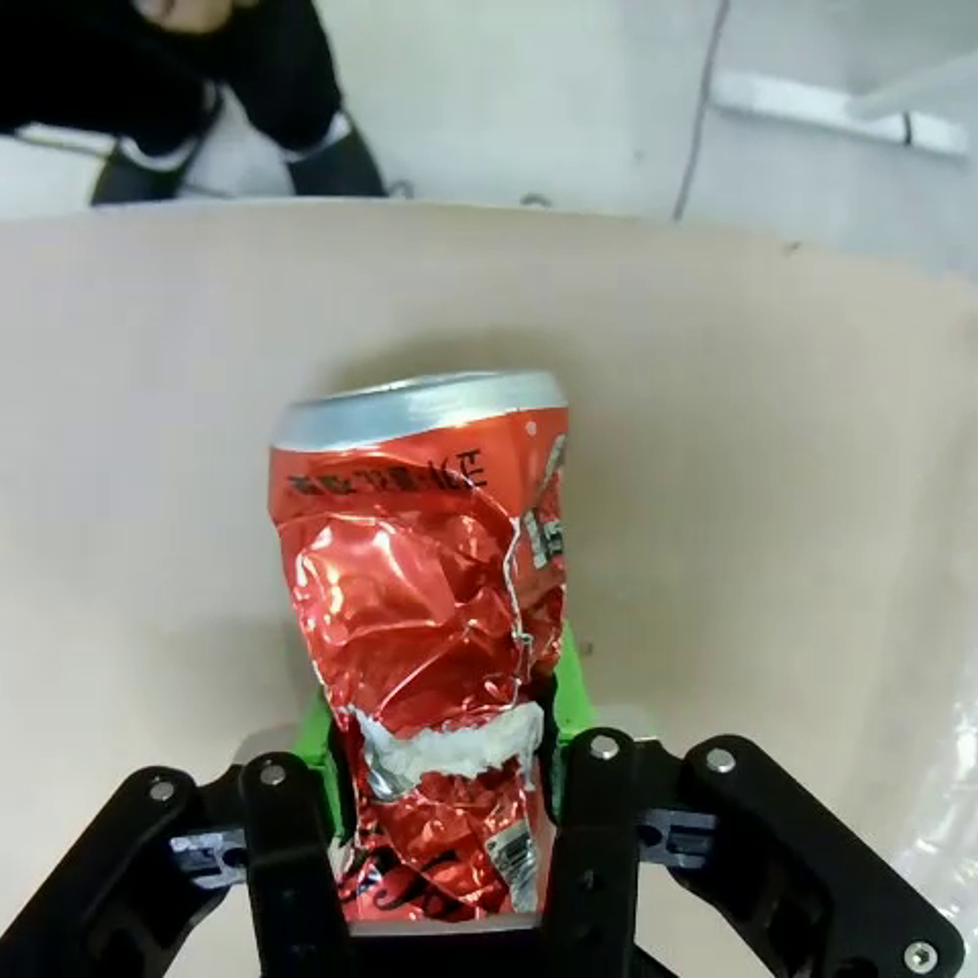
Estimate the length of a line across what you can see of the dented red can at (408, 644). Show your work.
Physical span ≈ 4.3 cm
Edges: (308, 644), (559, 644)
Span in the image = 559 − 308 = 251 px
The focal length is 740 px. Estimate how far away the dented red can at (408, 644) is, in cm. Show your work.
Distance = focal length × physical span / span in the image = 740 × 4.3 / 251 = 12.7 cm
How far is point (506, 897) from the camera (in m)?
0.13
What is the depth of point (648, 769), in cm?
10.5
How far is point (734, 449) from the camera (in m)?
0.14
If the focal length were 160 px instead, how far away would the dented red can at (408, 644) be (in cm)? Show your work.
Distance = focal length × physical span / span in the image = 160 × 4.3 / 251 = 2.7 cm
